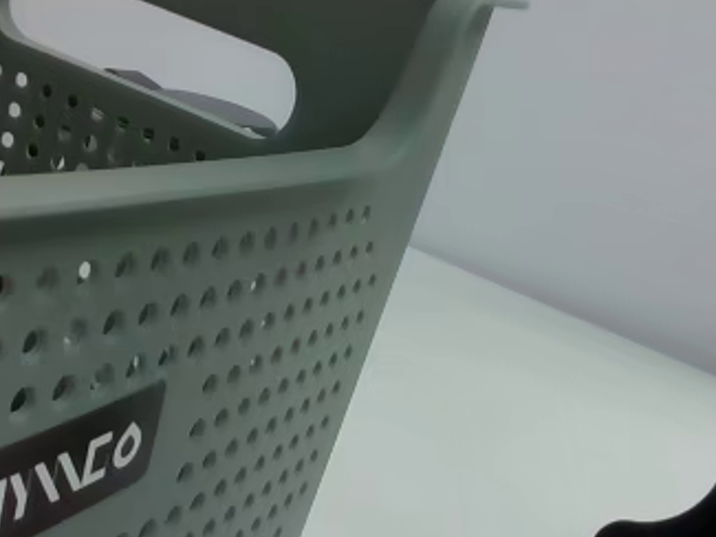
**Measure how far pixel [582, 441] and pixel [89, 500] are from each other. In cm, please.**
42.6 cm

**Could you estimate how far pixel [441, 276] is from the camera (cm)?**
84.9 cm

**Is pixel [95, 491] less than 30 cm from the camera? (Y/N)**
Y

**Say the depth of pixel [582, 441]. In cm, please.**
63.5 cm

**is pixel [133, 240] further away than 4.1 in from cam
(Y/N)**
Y

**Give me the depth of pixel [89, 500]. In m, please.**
0.241 m

